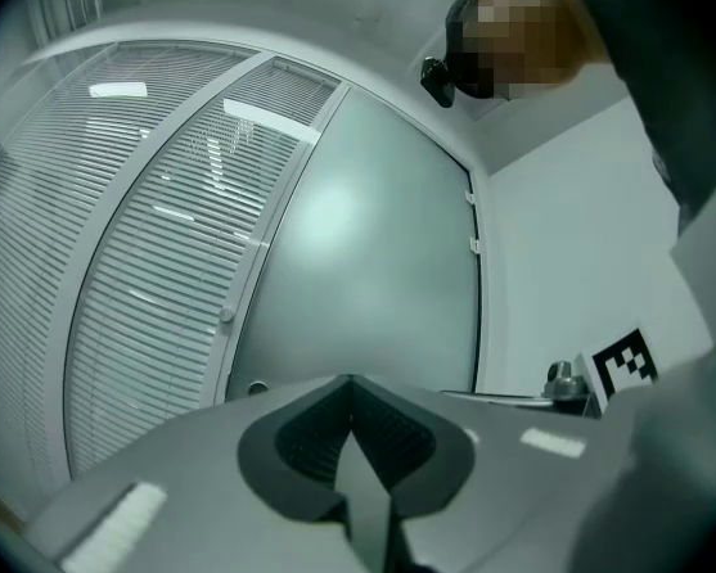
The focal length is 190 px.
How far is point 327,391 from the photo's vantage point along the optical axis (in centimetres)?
9.0

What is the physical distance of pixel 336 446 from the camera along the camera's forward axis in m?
0.088

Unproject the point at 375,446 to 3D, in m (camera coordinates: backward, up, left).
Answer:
(-0.083, -0.082, -0.010)

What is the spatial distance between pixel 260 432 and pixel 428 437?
5.6 centimetres

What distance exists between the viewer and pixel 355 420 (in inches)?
3.89

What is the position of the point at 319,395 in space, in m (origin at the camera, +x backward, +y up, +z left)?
(-0.084, -0.052, 0.018)

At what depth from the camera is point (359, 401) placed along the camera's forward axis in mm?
97

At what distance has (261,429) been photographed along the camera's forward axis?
0.052 m

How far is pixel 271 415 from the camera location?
0.201 ft

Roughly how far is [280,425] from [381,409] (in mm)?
45

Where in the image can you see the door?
(379, 240)

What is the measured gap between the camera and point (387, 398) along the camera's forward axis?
0.263 ft

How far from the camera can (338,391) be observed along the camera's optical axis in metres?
0.095

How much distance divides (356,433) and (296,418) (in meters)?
0.054
